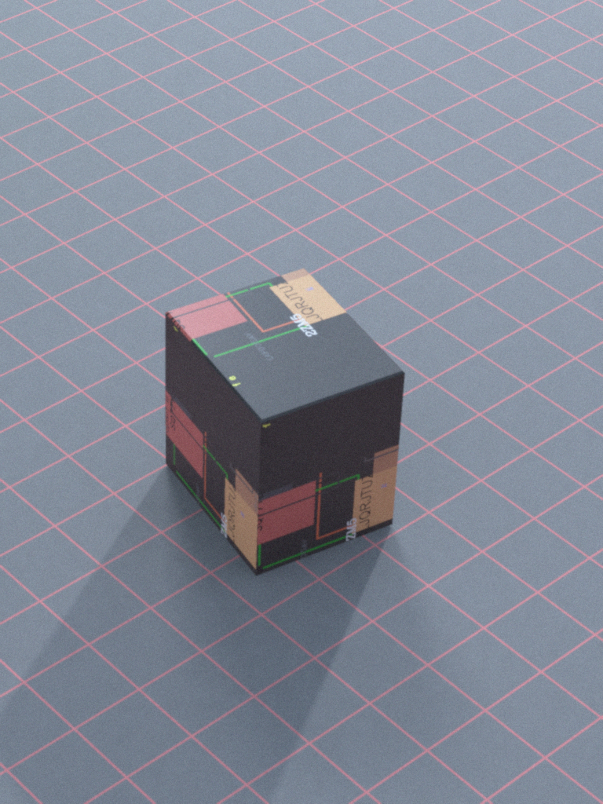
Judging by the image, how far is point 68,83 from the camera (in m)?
1.073

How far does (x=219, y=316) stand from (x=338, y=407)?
2.39 inches

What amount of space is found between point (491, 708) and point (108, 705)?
131 millimetres

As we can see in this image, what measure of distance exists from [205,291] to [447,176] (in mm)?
141

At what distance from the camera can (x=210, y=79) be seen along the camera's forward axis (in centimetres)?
108.0

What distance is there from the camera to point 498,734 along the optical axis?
0.764 metres

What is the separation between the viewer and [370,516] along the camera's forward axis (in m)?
0.832

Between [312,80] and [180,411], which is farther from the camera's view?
[312,80]

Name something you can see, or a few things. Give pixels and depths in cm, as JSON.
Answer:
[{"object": "box", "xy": [282, 419], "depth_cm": 77.6}]

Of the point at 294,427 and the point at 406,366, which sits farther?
the point at 406,366

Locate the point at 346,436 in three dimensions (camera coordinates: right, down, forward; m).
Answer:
(0.016, 0.012, 0.799)

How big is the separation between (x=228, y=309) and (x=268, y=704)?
14.6cm

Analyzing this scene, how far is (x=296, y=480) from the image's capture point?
31.44 inches

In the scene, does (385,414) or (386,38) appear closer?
(385,414)

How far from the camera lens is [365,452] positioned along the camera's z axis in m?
0.809

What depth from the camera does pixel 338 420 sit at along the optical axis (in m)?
0.792

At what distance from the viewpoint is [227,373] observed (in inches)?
31.12

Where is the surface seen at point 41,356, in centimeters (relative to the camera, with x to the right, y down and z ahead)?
(-10.5, -1.8, 91.2)
